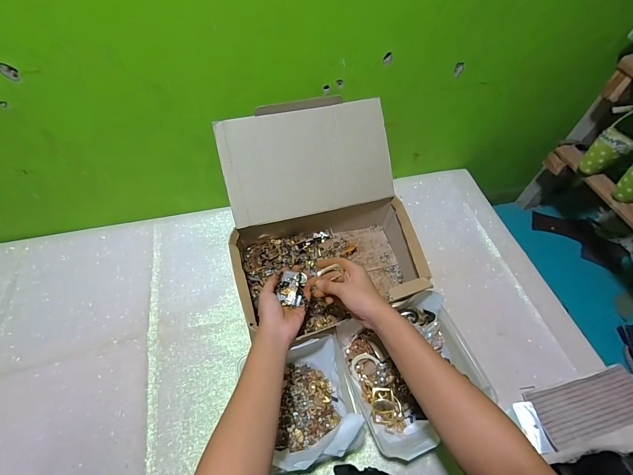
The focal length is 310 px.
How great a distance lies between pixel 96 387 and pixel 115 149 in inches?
16.24

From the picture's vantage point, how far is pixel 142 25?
1.430 feet

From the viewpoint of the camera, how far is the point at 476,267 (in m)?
0.657

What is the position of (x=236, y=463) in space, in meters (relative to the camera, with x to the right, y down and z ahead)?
(-0.078, 0.221, 0.308)

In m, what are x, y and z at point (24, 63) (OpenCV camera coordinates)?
(-0.406, -0.242, 0.435)

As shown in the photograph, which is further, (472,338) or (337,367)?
(472,338)

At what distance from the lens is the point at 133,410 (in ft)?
1.654

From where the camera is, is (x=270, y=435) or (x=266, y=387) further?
(x=266, y=387)

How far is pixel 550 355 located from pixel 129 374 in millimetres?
733

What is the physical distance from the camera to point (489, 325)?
0.585 metres

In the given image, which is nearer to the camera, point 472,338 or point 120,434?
point 120,434

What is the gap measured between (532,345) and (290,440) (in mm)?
452

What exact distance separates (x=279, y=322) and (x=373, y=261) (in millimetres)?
281

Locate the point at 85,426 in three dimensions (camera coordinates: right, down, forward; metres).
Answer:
(-0.359, 0.294, 0.488)

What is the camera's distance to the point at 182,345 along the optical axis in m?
0.558

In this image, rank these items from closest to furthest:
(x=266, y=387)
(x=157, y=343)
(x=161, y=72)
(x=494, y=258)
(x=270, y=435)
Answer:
(x=270, y=435)
(x=266, y=387)
(x=161, y=72)
(x=157, y=343)
(x=494, y=258)

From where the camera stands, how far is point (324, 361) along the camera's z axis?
0.515 m

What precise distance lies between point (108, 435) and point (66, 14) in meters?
0.601

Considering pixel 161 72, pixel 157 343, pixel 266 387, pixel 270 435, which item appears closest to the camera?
pixel 270 435

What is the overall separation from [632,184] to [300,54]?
65.7 cm

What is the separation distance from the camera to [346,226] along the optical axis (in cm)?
70.4

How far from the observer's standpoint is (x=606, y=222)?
2.968 ft

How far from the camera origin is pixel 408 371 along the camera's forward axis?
1.257 feet
